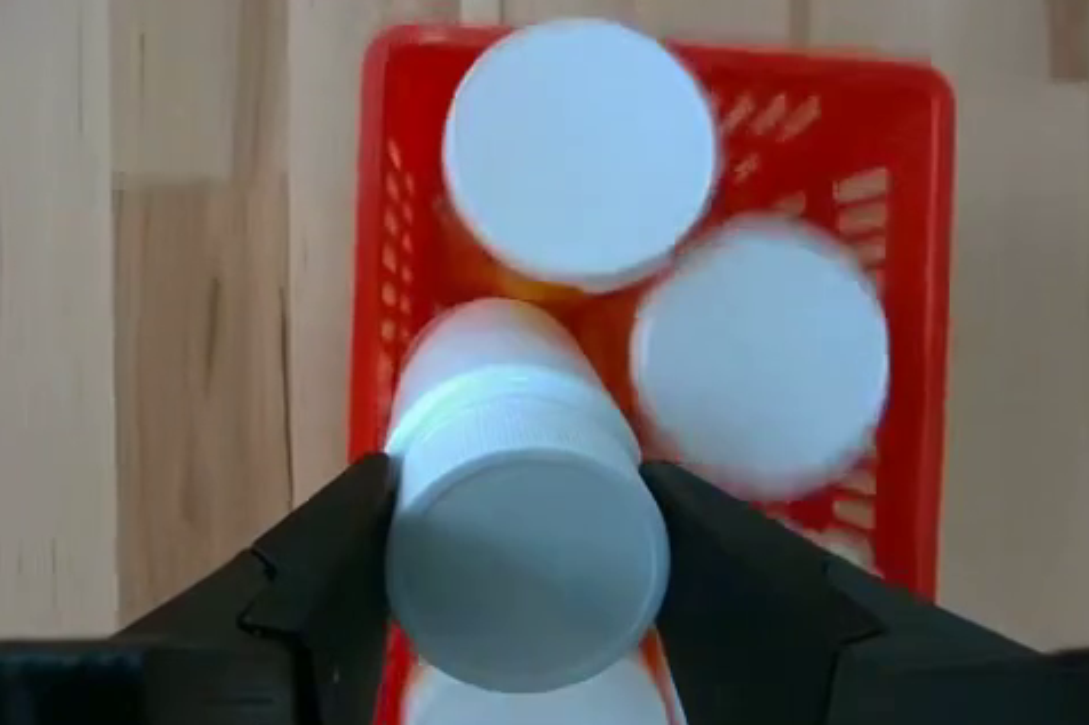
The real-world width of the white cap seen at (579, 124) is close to 0.045 m.
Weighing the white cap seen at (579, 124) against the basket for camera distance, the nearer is the white cap.
